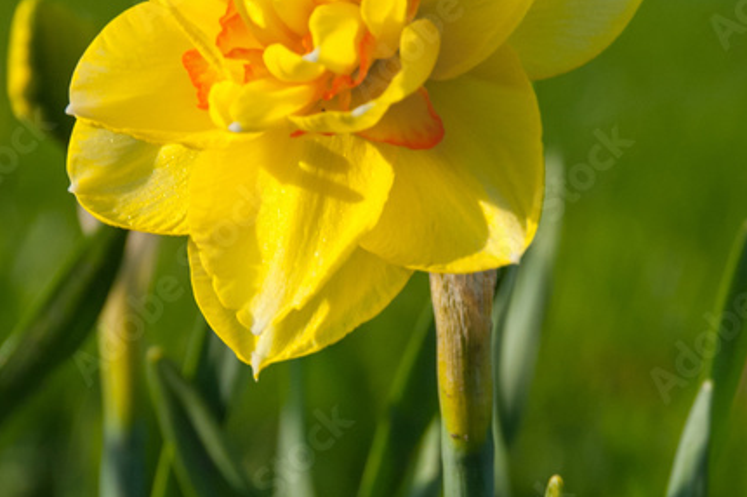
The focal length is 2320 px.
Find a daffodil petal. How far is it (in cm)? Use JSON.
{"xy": [468, 178], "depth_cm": 36.3}
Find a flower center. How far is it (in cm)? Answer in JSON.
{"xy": [315, 23], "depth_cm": 34.9}
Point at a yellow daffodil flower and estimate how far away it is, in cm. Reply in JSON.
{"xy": [341, 47], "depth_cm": 34.7}
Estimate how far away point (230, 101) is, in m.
0.352
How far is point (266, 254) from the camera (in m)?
0.368
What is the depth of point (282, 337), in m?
0.365
